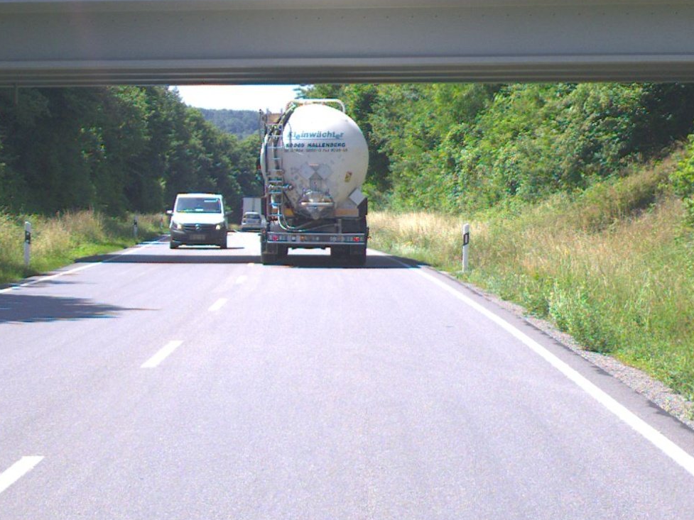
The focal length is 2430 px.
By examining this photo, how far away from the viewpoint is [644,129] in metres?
72.1

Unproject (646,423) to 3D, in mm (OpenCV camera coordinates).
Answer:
(2020, 1102, 16394)

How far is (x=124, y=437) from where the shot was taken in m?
15.5

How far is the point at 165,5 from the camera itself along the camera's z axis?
204 feet

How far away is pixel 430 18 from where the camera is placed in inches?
2392

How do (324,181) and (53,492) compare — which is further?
(324,181)

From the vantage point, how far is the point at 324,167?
55.2 meters

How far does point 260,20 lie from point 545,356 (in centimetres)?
3917

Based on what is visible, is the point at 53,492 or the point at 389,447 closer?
the point at 53,492

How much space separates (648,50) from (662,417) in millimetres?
43249

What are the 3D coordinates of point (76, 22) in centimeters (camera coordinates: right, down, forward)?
(-698, -611, 6293)

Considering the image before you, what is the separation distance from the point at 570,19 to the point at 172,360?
127ft

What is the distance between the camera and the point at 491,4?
60445 mm

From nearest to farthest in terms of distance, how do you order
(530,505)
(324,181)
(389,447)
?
(530,505) < (389,447) < (324,181)

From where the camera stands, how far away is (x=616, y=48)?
59.7 meters

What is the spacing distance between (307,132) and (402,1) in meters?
6.81

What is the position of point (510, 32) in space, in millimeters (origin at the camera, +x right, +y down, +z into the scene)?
(4057, -5604, 60349)

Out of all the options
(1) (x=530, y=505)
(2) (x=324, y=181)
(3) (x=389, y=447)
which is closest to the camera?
(1) (x=530, y=505)

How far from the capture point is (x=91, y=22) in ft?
206

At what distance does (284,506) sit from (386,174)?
4411 centimetres

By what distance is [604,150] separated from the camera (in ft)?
244

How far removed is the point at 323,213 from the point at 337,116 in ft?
11.5
